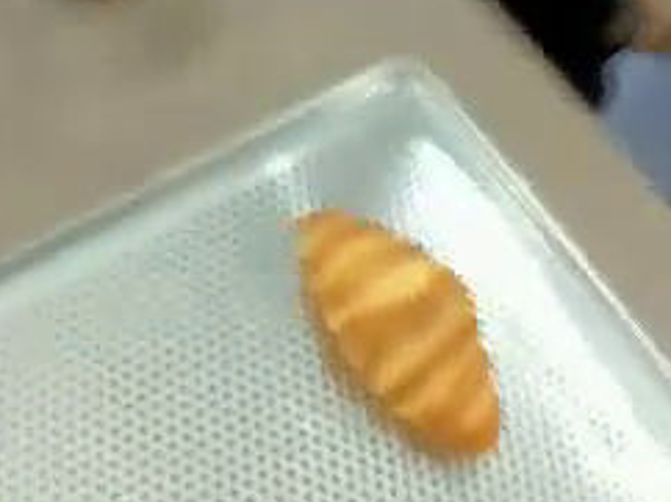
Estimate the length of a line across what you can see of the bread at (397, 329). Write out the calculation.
True size ~ 12.1 cm
Edges: (368, 220), (431, 455)
Size in pixels = sqrt((431 - 368)**2 + (455 - 220)**2) = 243 px
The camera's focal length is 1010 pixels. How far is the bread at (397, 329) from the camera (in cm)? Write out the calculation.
Distance from the camera = focal length * true size / size in pixels = 1010 * 12.1 / 243 = 50.3 cm
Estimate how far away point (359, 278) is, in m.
0.479
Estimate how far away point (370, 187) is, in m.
0.554
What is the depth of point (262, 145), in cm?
55.5
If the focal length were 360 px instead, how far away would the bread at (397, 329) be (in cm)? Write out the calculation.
Distance from the camera = focal length * true size / size in pixels = 360 * 12.1 / 243 = 17.9 cm
